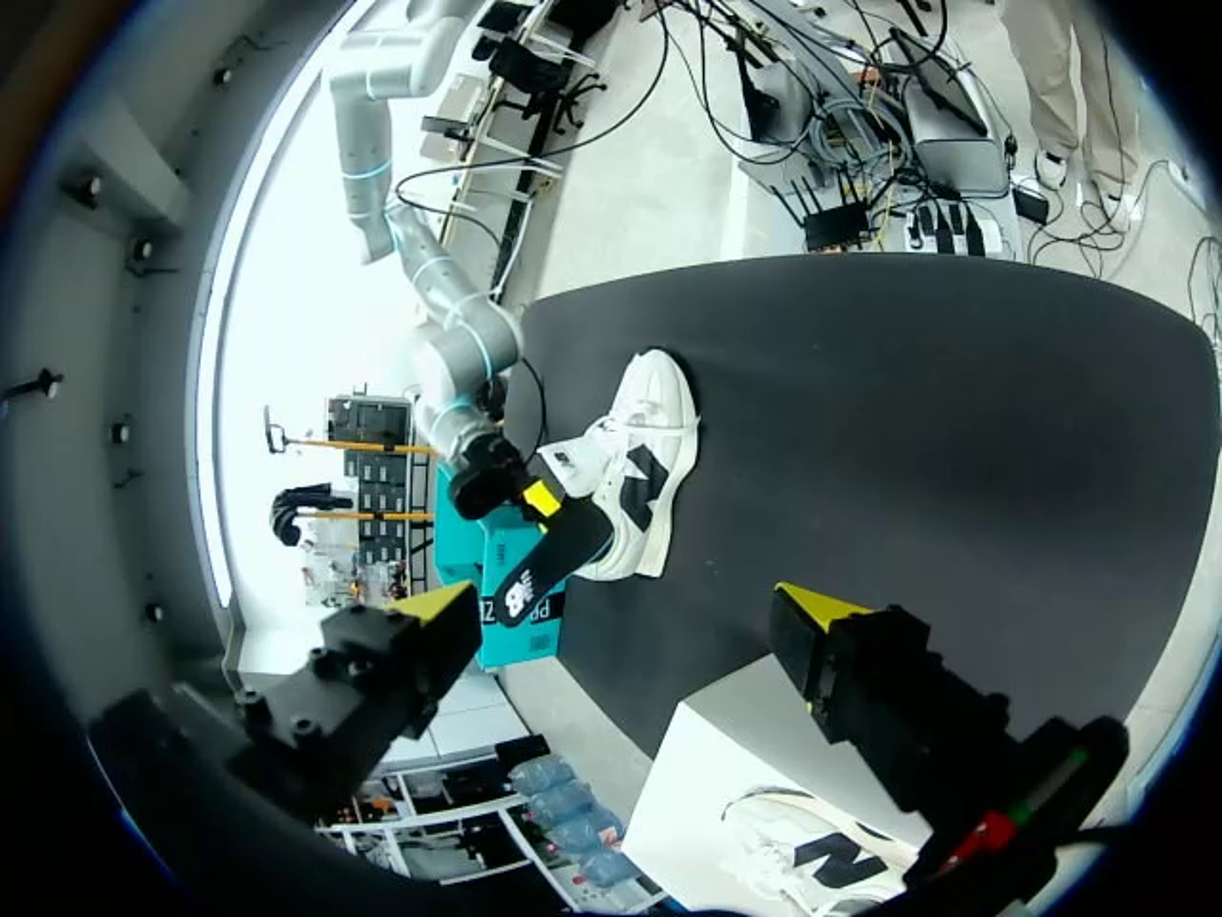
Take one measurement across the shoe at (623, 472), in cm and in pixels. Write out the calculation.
Real size ≈ 15.4 cm
Edges: (566, 490), (696, 450)
Apparent size = √((696 - 566)² + (490 - 450)²) = 136 px
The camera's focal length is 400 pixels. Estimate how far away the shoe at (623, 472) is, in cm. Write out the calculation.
Distance = focal length × real size / apparent size = 400 × 15.4 / 136 = 45.3 cm
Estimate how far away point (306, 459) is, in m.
2.418
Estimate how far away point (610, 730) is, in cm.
177.9
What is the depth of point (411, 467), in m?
2.683
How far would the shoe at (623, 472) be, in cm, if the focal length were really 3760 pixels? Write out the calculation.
Distance = focal length × real size / apparent size = 3760 × 15.4 / 136 = 425.8 cm
